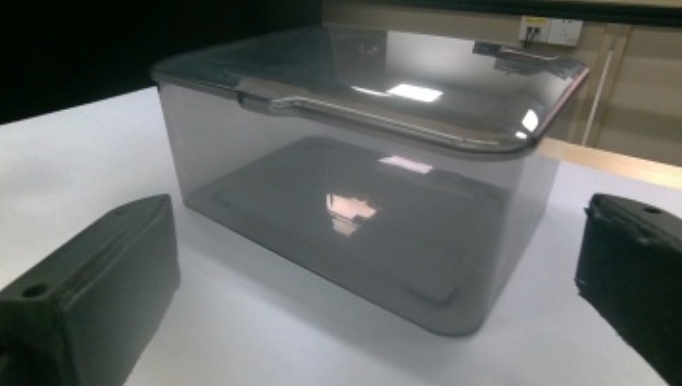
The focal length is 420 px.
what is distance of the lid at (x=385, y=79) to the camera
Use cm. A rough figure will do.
Maybe 21cm.

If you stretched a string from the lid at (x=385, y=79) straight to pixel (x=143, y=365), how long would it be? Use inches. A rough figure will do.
Straight line: 7in.

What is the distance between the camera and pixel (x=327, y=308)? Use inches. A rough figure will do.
The depth is 9in.

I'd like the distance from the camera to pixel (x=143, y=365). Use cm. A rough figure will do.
19cm.

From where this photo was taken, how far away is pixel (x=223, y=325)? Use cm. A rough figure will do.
It's about 21cm away.

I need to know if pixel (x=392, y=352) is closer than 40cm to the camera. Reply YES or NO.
YES

